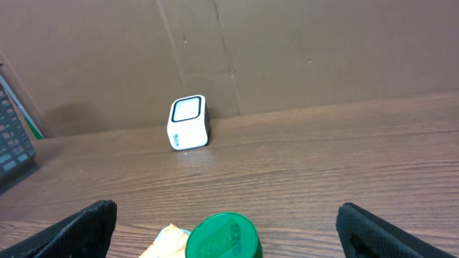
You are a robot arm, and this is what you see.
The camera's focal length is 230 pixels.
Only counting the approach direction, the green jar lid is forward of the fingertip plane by 74 mm.
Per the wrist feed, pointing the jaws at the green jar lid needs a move down.
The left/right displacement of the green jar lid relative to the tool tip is 3 mm to the left.
